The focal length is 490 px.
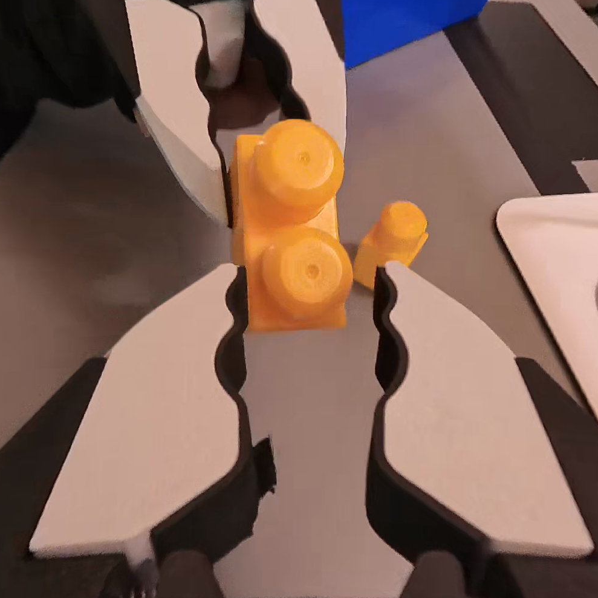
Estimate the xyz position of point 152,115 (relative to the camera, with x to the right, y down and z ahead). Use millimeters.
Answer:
(-53, -66, 179)

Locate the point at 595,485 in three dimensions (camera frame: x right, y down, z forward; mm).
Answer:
(42, 27, 68)

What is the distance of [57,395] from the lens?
86mm

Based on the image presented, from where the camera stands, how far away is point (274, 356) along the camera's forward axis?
28.0 cm

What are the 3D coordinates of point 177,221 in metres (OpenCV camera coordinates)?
(-0.080, -0.051, 0.323)

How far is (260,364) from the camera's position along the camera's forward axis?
0.907ft

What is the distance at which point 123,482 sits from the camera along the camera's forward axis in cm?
7.0

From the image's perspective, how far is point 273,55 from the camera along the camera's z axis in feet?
0.65

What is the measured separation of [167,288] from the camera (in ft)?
0.97

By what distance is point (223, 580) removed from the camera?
0.716 ft

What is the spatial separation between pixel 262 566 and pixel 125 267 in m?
0.18

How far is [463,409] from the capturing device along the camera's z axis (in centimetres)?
8.1

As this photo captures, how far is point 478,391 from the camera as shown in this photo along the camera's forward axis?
85 mm
